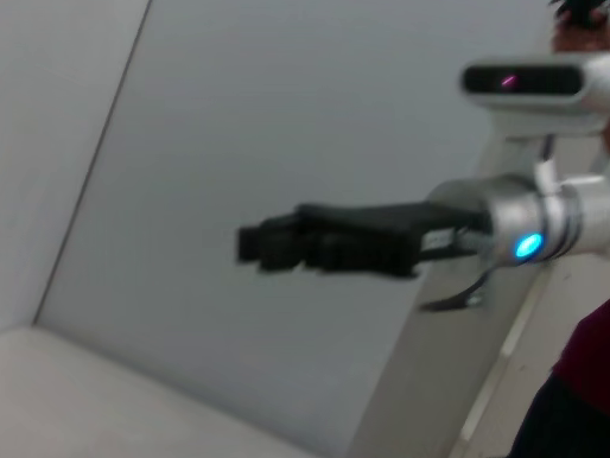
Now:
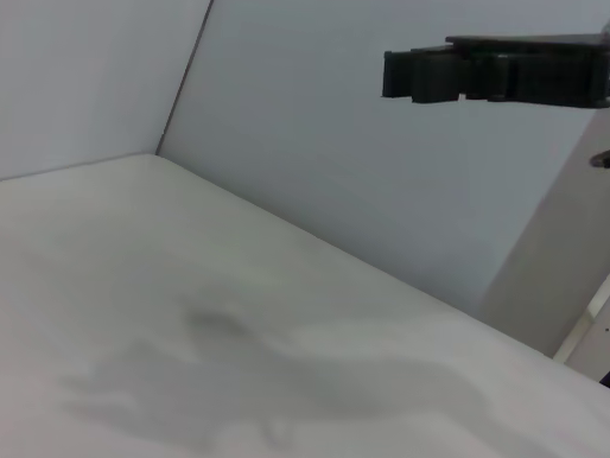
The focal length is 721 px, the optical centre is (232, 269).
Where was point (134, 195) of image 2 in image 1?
[8, 371]
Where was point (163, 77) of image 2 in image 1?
[38, 255]
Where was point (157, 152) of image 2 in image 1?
[34, 323]
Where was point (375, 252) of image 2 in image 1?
[246, 408]
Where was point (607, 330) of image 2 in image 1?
[479, 455]
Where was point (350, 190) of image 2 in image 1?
[219, 351]
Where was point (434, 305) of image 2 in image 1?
[302, 457]
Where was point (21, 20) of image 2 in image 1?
out of view
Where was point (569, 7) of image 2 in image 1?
[389, 191]
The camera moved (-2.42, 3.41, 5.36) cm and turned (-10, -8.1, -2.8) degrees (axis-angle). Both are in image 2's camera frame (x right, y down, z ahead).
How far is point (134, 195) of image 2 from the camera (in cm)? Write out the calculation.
In image 1: (8, 371)
Lens distortion: small
Corrected for the turn = (8, 371) rotated by (10, 8.1, 2.8) degrees = (116, 235)
Disparity in y = 235 - 195 = 40 px
Pixels from centre = 235 - 269 = -34 px
Depth = (focal length × move down - pixels from centre × move ahead) / disparity = (721 × 3.41 - (-34) × 5.36) / 40 = (2458.61 - (-182.24)) / 40 = 2640.85 / 40 = 66.0 cm
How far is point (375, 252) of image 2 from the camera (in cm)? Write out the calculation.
In image 1: (246, 408)
Lens distortion: small
Corrected for the turn = (246, 408) rotated by (10, 8.1, 2.8) degrees = (344, 284)
Disparity in y = 284 - 252 = 32 px
Pixels from centre = 284 - 269 = 15 px
Depth = (focal length × move down - pixels from centre × move ahead) / disparity = (721 × 3.41 - 15 × 5.36) / 32 = (2458.61 - 80.4) / 32 = 2378.21 / 32 = 74.3 cm
